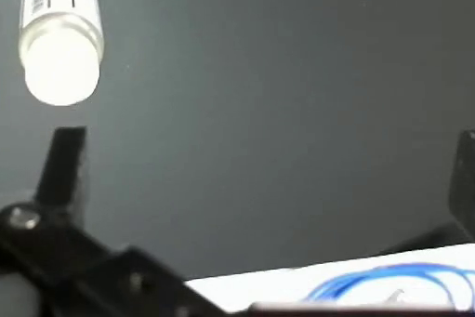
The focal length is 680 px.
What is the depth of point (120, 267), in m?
0.094
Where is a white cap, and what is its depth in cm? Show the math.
Location: (59, 58)
Opposite edges: (60, 26), (60, 105)
Size in the image = 105 - 26 = 79 px
True size ≈ 4.5 cm
Depth = focal length · true size / size in the image = 680 · 4.5 / 79 = 38.7 cm
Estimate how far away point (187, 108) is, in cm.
54.0
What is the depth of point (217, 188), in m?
0.593
